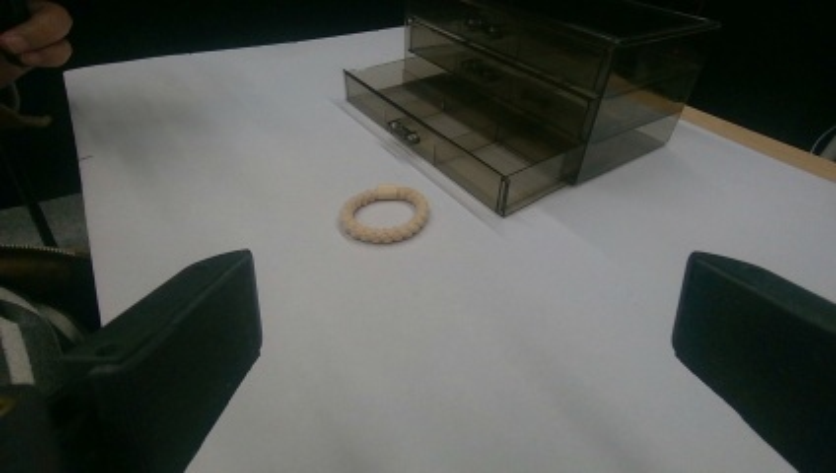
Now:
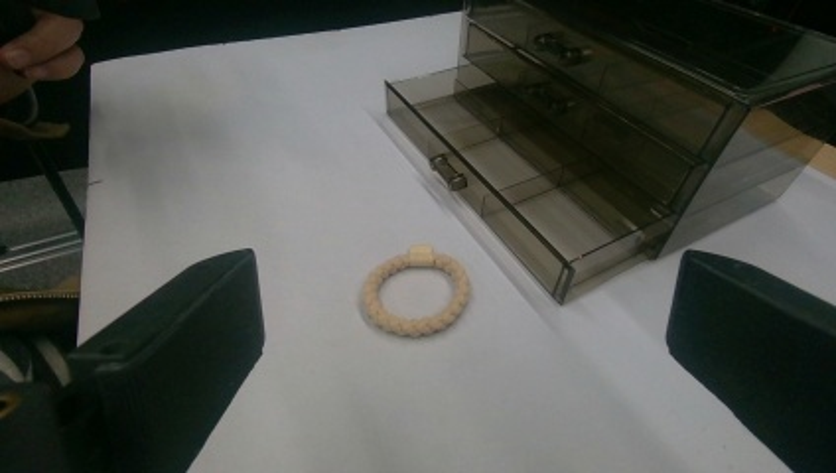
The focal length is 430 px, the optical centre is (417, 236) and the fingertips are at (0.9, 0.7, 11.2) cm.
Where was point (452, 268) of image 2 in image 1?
[412, 196]
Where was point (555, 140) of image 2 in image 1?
[489, 108]
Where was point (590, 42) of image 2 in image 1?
[507, 19]
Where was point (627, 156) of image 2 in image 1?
[544, 105]
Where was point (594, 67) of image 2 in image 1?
[512, 39]
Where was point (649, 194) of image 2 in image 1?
[563, 136]
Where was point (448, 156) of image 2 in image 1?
[402, 120]
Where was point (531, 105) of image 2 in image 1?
[467, 78]
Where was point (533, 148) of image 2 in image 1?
[472, 113]
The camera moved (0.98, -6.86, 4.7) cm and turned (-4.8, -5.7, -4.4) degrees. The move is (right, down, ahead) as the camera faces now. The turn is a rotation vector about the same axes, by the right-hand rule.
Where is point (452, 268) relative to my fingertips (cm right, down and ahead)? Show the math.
Same point in image 1: (412, 196)
Lens distortion: small
Corrected for the turn = (412, 196) rotated by (4.8, 5.7, 4.4) degrees = (460, 160)
Parallax in y = 160 - 268 = -108 px
Pixels from centre = 160 - 236 = -76 px
Depth = (focal length × move down - pixels from centre × move ahead) / parallax = (430 × (-6.86) - (-76) × 4.7) / (-108) = (-2949.8 - (-357.2)) / (-108) = -2592.6 / (-108) = 24.0 cm
Right of the camera = (x - centre x) × depth / focal length = (452 - 417) × 24.0 / 430 = 2.0 cm
Down from the camera = (y - centre y) × depth / focal length = (268 - 236) × 24.0 / 430 = 1.8 cm
From the fingertips = (right, down, depth) - fingertips = (2.0, 1.8, 24.0) - (0.9, 0.7, 11.2) = (1.1, 1.1, 12.8) cm
Would the fingertips close on that exact spot? no
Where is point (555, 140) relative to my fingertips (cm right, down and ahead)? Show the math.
Same point in image 1: (489, 108)
Lens distortion: small
Corrected for the turn = (489, 108) rotated by (4.8, 5.7, 4.4) degrees = (548, 72)
Parallax in y = 72 - 140 = -68 px
Pixels from centre = 72 - 236 = -164 px
Depth = (focal length × move down - pixels from centre × move ahead) / parallax = (430 × (-6.86) - (-164) × 4.7) / (-68) = (-2949.8 - (-770.8)) / (-68) = -2179 / (-68) = 32.0 cm
Right of the camera = (x - centre x) × depth / focal length = (555 - 417) × 32.0 / 430 = 10.3 cm
Down from the camera = (y - centre y) × depth / focal length = (140 - 236) × 32.0 / 430 = -7.1 cm
From the fingertips = (right, down, depth) - fingertips = (10.3, -7.1, 32.0) - (0.9, 0.7, 11.2) = (9.4, -7.8, 20.8) cm
Would the fingertips close on that exact spot? no
